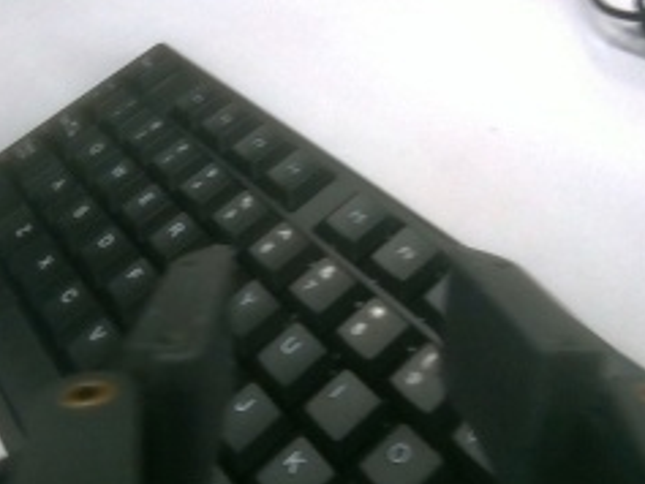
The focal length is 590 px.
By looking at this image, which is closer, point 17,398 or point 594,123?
point 17,398

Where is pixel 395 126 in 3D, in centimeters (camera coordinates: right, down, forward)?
(2.7, -4.3, 22.4)

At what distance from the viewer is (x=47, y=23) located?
1.021 feet

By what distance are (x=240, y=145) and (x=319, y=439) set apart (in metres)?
0.101

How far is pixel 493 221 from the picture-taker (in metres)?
0.192

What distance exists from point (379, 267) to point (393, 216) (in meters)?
0.018

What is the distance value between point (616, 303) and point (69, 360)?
0.504 feet

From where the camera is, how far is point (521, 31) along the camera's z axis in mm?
246

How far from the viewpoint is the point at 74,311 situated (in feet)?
0.556

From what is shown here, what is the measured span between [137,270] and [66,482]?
0.419 ft

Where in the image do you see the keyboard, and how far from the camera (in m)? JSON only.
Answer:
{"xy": [156, 183], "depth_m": 0.201}

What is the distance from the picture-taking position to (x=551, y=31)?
9.57 inches

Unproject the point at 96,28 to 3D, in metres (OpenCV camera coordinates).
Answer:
(-0.117, -0.110, 0.300)

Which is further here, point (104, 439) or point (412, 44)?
point (412, 44)

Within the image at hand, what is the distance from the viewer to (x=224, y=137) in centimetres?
20.1

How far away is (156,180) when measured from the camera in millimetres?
201

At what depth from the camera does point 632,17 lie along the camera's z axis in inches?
8.96
